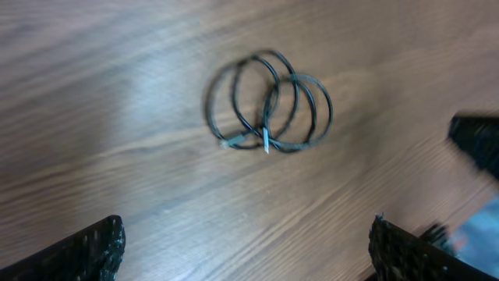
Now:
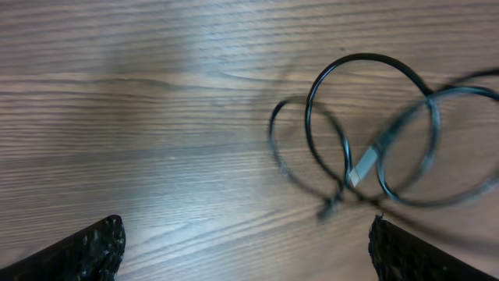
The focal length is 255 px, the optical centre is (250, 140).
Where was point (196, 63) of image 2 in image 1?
[165, 123]
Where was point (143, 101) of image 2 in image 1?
[127, 170]
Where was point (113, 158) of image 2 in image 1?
hidden
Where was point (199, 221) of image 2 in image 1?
[207, 259]
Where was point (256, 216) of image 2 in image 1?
[254, 236]
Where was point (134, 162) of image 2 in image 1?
[133, 227]
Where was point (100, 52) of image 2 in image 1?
[77, 140]
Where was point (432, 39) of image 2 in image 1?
[343, 48]
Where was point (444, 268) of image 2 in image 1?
on the gripper
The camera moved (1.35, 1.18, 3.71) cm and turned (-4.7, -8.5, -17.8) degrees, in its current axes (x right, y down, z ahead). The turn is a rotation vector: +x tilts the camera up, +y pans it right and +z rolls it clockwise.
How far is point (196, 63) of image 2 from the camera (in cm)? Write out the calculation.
In image 1: (165, 123)
Lens distortion: small
With the camera's turn undone = (165, 123) rotated by (4.7, 8.5, 17.8) degrees = (216, 84)
Parallax in y = 84 − 63 = 21 px
Pixels from centre = 84 − 140 = -56 px
Depth = (focal length × move down − pixels from centre × move ahead) ÷ parallax = (255 × 1.18 − (-56) × 3.71) ÷ 21 = (300.9 − (-207.76)) ÷ 21 = 508.66 ÷ 21 = 24.2 cm
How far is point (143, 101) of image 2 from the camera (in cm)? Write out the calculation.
In image 1: (127, 170)
Lens distortion: small
With the camera's turn undone = (127, 170) rotated by (4.7, 8.5, 17.8) degrees = (170, 117)
Parallax in x = 170 − 143 = 27 px
Pixels from centre = 170 − 250 = -80 px
Depth = (focal length × move right − pixels from centre × move ahead) ÷ parallax = (255 × 1.35 − (-80) × 3.71) ÷ 27 = (344.25 − (-296.8)) ÷ 27 = 641.05 ÷ 27 = 23.7 cm
